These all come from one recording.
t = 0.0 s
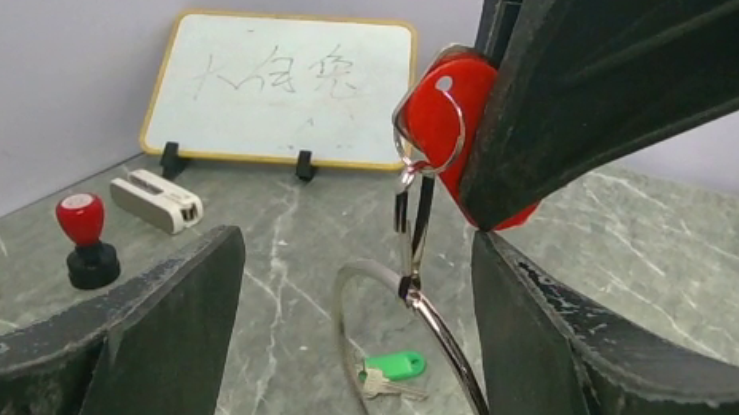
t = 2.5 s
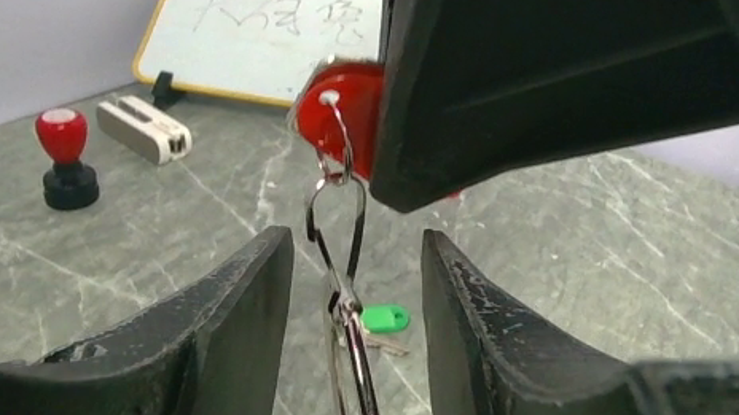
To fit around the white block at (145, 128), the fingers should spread 4 centimetres.
